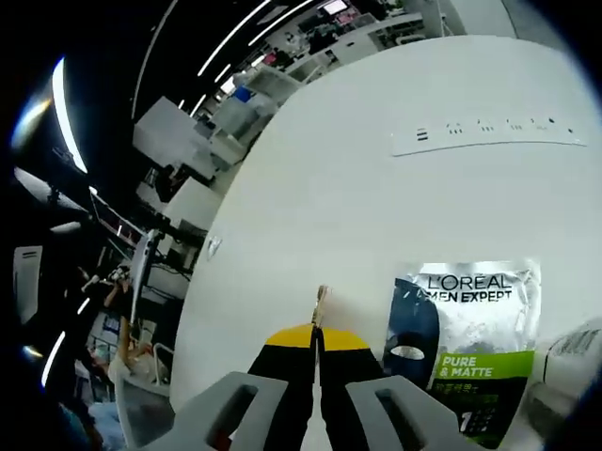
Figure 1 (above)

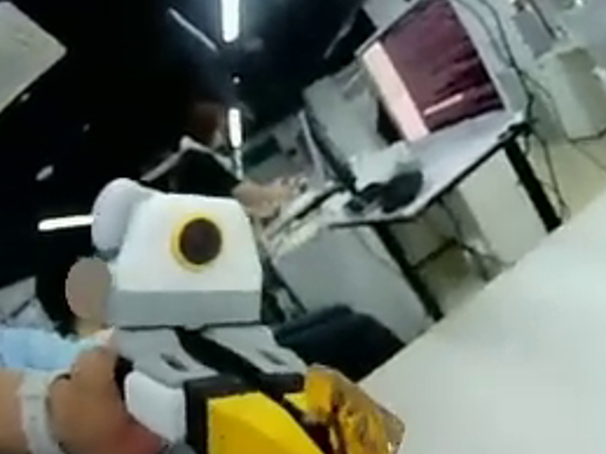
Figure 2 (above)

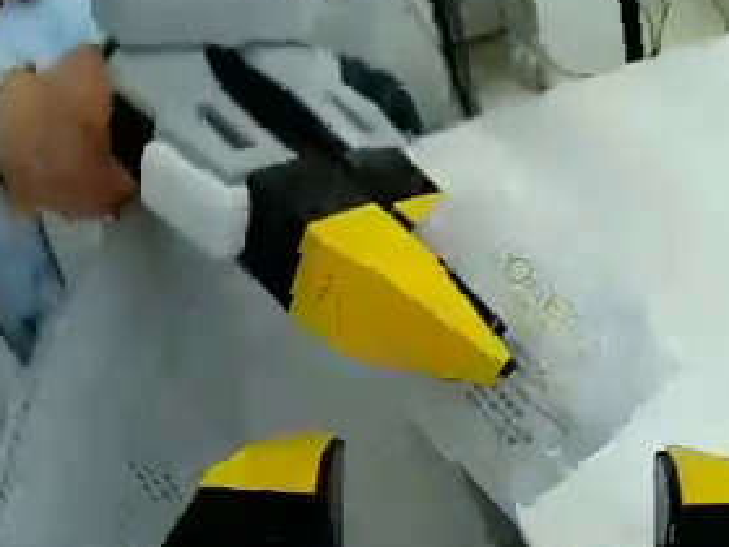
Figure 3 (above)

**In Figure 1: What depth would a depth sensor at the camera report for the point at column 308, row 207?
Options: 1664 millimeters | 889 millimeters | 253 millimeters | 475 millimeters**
253 millimeters

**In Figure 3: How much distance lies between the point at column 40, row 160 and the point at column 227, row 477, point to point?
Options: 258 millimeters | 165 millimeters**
165 millimeters

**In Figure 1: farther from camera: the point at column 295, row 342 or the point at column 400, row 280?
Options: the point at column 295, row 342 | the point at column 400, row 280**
the point at column 400, row 280

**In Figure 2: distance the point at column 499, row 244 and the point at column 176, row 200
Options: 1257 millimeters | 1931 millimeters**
1931 millimeters

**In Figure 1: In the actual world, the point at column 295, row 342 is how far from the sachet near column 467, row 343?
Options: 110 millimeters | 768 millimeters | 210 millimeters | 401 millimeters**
110 millimeters

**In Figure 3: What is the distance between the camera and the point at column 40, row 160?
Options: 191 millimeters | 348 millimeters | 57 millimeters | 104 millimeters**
191 millimeters

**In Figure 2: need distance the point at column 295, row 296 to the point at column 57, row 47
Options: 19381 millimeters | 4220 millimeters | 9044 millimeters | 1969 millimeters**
1969 millimeters

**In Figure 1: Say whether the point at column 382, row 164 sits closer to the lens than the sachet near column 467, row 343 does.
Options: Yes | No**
No

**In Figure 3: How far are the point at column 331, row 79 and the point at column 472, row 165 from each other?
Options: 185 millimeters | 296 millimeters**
296 millimeters

